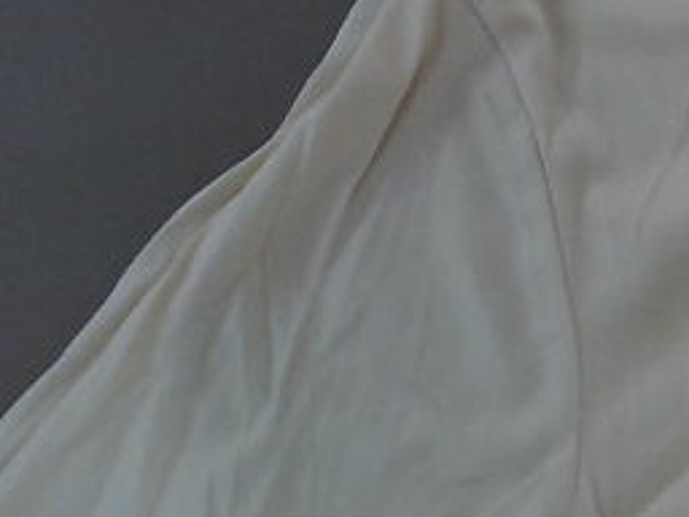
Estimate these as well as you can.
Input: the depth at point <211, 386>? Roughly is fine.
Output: 0.31 meters
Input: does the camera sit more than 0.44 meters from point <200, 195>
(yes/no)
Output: no
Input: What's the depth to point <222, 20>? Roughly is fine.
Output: 0.32 meters
